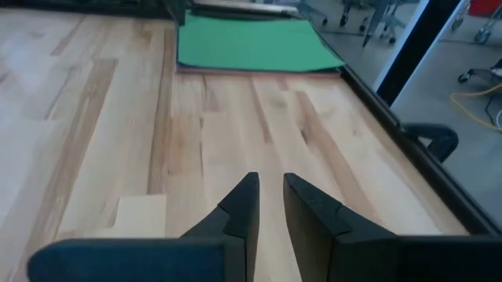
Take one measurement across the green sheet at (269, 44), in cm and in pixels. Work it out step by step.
Physical span ≈ 29.7 cm
Endpoints: (179, 39), (325, 48)
Apparent span = √((325 - 179)² + (48 - 39)²) = 146 px
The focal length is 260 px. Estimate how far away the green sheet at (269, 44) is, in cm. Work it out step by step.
Distance = focal length × physical span / apparent span = 260 × 29.7 / 146 = 52.9 cm
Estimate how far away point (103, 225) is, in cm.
22.7
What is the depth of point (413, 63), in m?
1.320
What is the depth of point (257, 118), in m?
0.364
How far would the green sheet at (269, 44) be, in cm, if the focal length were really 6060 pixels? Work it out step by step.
Distance = focal length × physical span / apparent span = 6060 × 29.7 / 146 = 1232.8 cm
